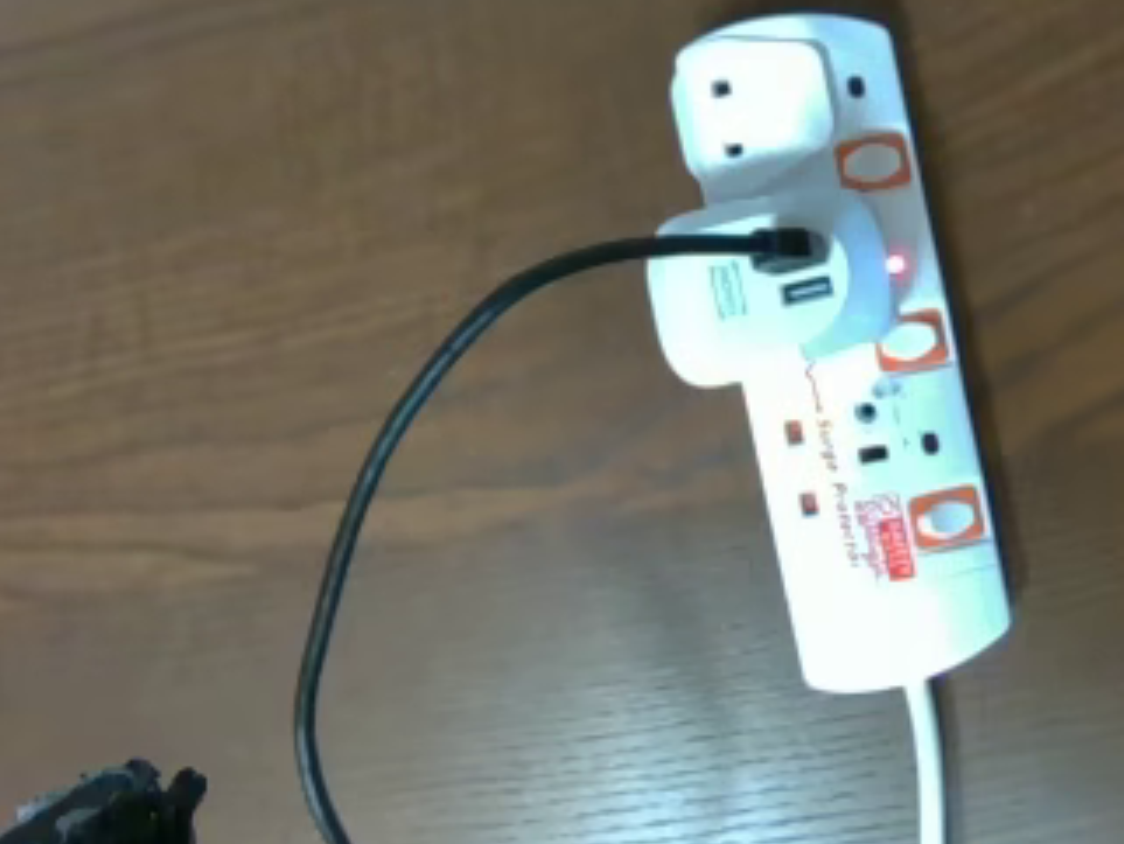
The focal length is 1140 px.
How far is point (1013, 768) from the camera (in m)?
0.373
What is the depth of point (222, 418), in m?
0.427
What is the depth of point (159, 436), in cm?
43.4
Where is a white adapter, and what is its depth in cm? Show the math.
Position in the image: (828, 327)
Edge pixels: (742, 26), (884, 687)
Size in the image = sqrt((884 - 742)^2 + (687 - 26)^2) = 676 px
Real size: about 20.9 cm
Distance from the camera = focal length * real size / size in the image = 1140 * 20.9 / 676 = 35.2 cm
